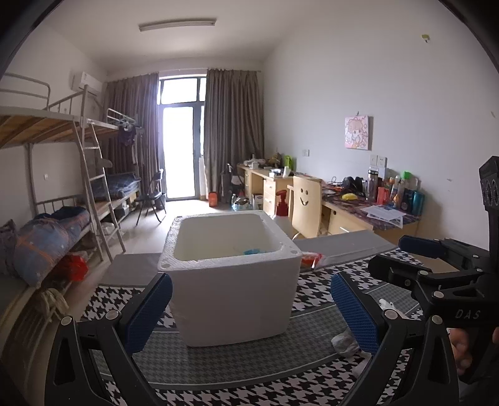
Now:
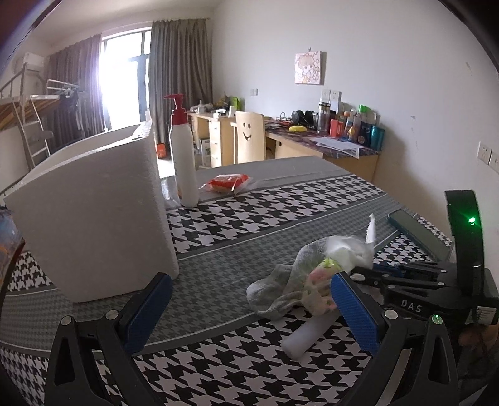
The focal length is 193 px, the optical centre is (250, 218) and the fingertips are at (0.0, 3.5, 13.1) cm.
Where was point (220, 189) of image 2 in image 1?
[302, 265]
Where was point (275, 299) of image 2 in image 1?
[349, 345]
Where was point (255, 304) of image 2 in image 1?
[338, 348]
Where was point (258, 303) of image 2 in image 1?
[340, 347]
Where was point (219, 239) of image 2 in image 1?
[308, 305]
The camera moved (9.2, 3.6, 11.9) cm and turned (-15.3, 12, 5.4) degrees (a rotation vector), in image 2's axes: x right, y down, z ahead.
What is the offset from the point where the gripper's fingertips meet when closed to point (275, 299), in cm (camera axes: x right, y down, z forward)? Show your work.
Same point in image 1: (349, 345)
Lens distortion: too large to triangulate
Depth ≈ 18.1 cm
Right of the camera ≈ 2.5 cm
Down from the camera ≈ 8.2 cm
From the fingertips = (right, down, depth) - fingertips = (2.5, 8.2, 18.1) - (0.0, 3.5, 13.1) = (2.5, 4.7, 5.0) cm
Between the fingers? no
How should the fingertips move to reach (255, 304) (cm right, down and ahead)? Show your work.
Same point in image 1: (338, 348)
Lens distortion: too large to triangulate
Depth ≈ 17.2 cm
Right of the camera ≈ 0.5 cm
Down from the camera ≈ 8.2 cm
From the fingertips = (right, down, depth) - fingertips = (0.5, 8.2, 17.2) - (0.0, 3.5, 13.1) = (0.5, 4.7, 4.1) cm
Between the fingers? no
